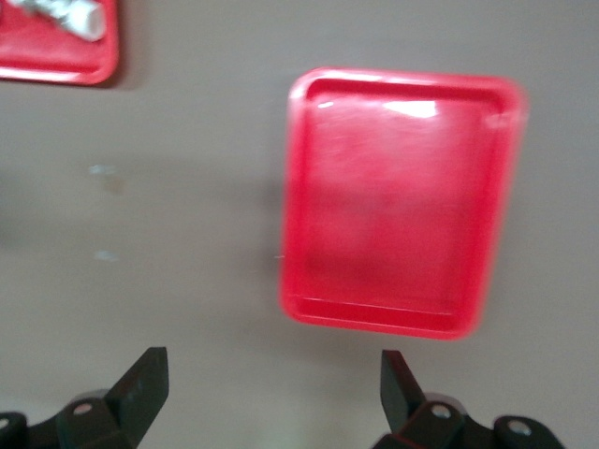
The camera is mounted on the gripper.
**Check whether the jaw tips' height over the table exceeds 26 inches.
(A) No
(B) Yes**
(A) No

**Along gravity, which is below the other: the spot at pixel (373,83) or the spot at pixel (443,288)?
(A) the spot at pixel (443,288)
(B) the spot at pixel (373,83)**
(A) the spot at pixel (443,288)

